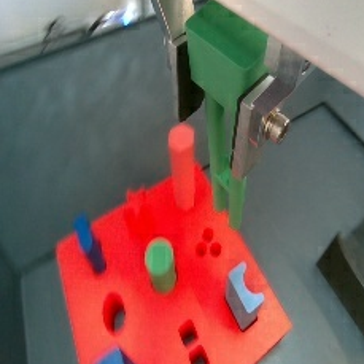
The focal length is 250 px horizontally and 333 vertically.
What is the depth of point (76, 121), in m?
0.38
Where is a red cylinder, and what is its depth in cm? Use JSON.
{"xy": [183, 164], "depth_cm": 31.1}
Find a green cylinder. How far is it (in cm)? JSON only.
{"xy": [161, 266], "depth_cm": 28.1}
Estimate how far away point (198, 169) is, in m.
0.41
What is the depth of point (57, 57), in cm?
36.8
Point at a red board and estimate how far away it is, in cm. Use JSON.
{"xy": [161, 322], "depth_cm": 30.1}
